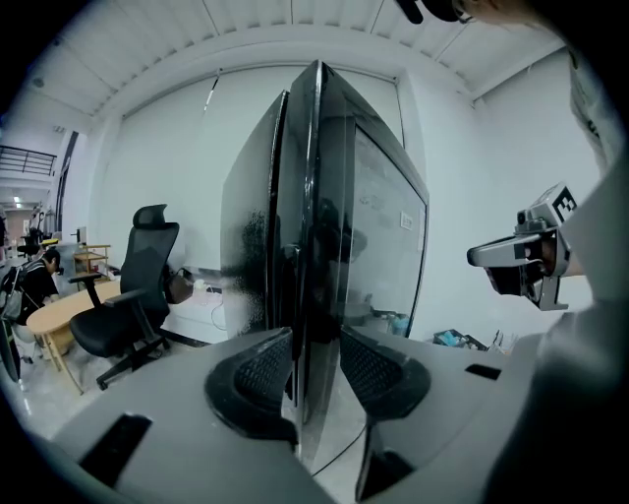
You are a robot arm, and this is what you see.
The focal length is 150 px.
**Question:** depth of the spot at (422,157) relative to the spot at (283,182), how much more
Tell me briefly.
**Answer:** Looks like 73.4 cm.

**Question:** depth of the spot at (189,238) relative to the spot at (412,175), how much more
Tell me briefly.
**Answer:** Looks like 84.5 cm.

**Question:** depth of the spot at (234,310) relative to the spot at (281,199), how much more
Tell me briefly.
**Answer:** Looks like 9.6 cm.

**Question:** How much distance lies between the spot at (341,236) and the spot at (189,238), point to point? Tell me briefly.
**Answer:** Roughly 138.1 cm.

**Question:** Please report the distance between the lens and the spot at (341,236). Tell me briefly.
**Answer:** It's roughly 9.8 cm from the lens.

